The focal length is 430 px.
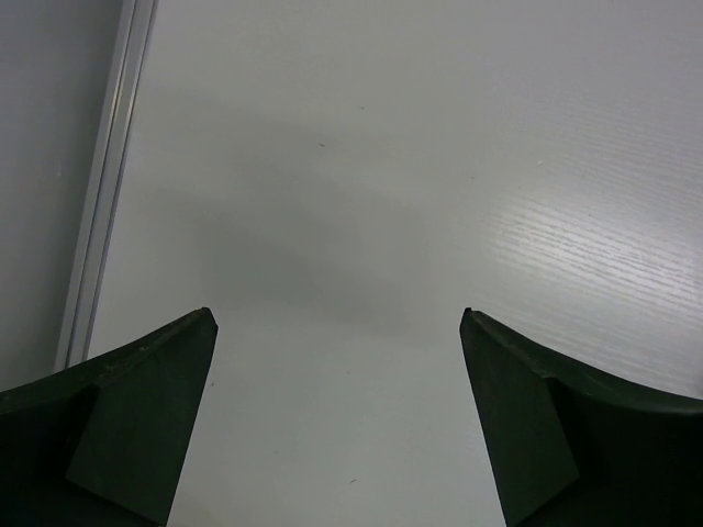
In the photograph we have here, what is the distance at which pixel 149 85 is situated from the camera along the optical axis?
0.307 metres

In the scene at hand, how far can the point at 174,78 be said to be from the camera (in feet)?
0.993

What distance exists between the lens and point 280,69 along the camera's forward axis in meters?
0.289

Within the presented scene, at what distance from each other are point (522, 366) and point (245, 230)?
0.247m

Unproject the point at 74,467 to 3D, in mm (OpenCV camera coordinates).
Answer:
(-50, 36, 75)

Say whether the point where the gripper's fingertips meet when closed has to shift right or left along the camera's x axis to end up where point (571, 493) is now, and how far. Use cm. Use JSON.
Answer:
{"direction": "right", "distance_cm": 4.5}

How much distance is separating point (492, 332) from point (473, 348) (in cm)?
1.8

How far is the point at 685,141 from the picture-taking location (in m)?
0.252

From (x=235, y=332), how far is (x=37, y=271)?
0.208m

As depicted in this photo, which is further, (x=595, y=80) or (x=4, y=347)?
(x=4, y=347)

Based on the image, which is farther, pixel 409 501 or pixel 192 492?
pixel 192 492

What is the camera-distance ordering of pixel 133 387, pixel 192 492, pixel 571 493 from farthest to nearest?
1. pixel 192 492
2. pixel 133 387
3. pixel 571 493

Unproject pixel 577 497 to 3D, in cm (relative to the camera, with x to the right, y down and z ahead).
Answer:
(3.8, 4.1, 7.4)

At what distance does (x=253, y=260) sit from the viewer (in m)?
0.309

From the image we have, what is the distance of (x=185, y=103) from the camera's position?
304mm

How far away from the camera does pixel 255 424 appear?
0.325 m

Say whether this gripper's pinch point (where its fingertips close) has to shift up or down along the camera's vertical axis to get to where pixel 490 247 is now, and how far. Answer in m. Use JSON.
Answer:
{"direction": "up", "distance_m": 0.029}

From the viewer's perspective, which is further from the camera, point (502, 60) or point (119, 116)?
point (119, 116)

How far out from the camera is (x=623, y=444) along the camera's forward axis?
6.0 cm

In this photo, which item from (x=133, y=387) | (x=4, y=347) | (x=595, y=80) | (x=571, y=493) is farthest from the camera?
(x=4, y=347)

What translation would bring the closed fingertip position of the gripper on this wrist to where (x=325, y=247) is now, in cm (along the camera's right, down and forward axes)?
(-1.4, -3.0, 15.0)

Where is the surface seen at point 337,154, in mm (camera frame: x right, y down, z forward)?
(-12, -74, 289)

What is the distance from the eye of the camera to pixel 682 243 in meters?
0.259

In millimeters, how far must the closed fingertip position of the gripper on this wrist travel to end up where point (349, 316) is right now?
154

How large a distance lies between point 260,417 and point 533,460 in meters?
0.268

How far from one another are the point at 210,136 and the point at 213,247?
7.9 cm

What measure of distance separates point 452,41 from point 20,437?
28.5 centimetres
